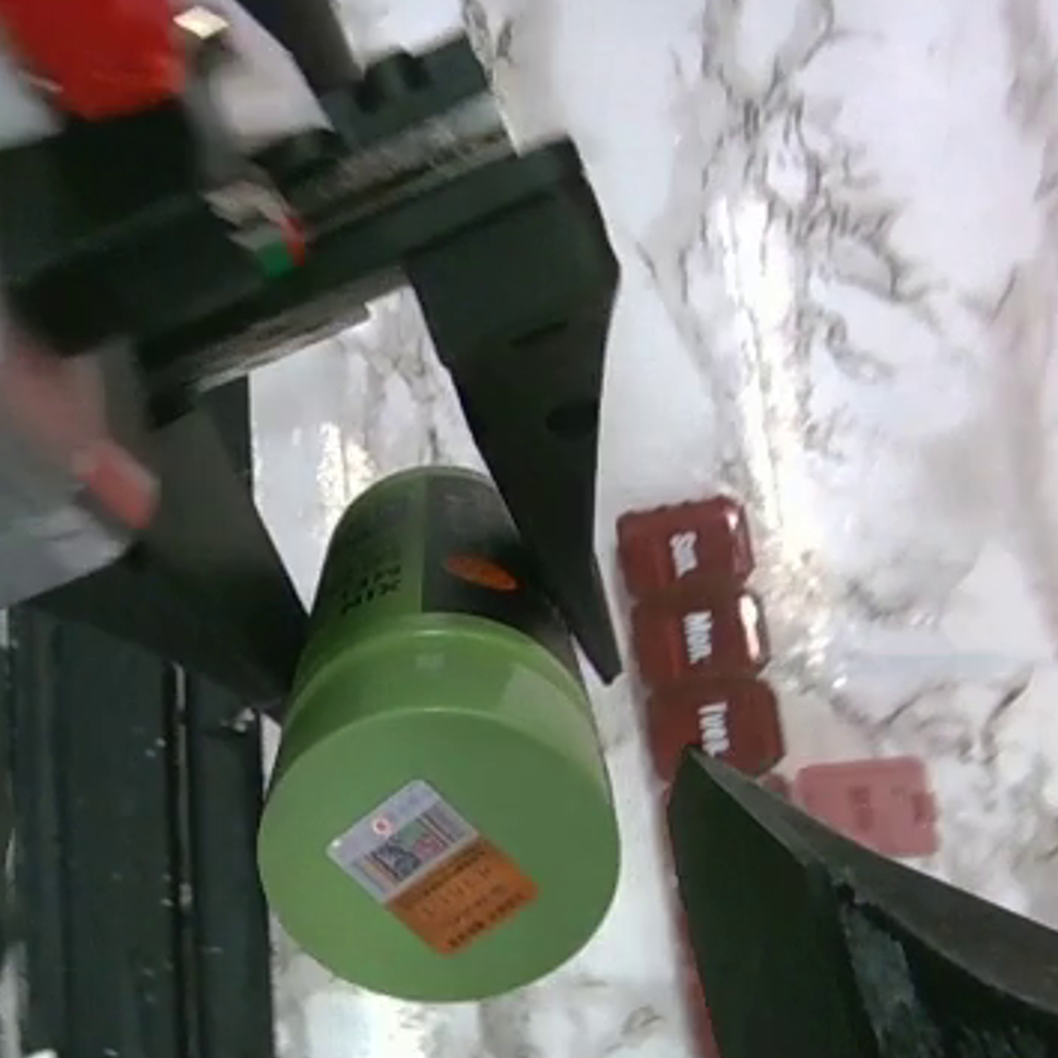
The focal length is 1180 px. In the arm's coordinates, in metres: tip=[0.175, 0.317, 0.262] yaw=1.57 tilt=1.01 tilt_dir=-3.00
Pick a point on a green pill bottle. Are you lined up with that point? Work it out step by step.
Green pill bottle: at (440, 856)
Where the gripper would land, going straight down: (352, 785)
Offset right in the image ≈ 0.011 m
Offset up in the image ≈ -0.009 m
Image right, in the arm's axes = (cos(yaw), sin(yaw)) = (cos(1.57), sin(1.57)) = (0.001, 1.000)
Image up, in the arm's axes = (-sin(yaw), cos(yaw)) = (-1.000, 0.001)
Move = offset right * image right + offset up * image up = 0.011 * (0.001, 1.000) + (-0.009) * (-1.000, 0.001) = (0.009, 0.011) m
Target = tip + move = (0.175, 0.317) + (0.009, 0.011) = (0.184, 0.328) m
Length of the move = sqrt(0.009^2 + 0.011^2) = 0.014 m
Lined up (within 0.02 m)? 0.014 < 0.02, so yes
